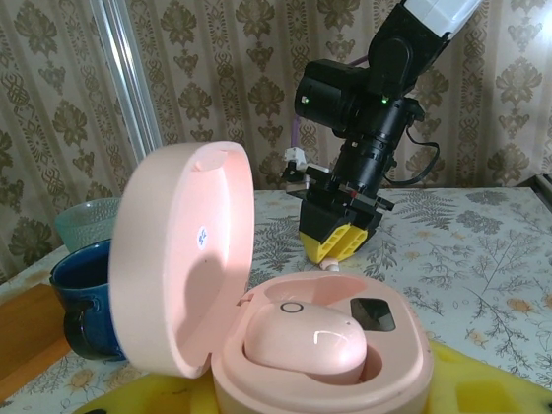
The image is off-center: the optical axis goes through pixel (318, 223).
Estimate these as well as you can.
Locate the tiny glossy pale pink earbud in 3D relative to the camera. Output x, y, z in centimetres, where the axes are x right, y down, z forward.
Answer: (-0.4, 2.1, 7.3)
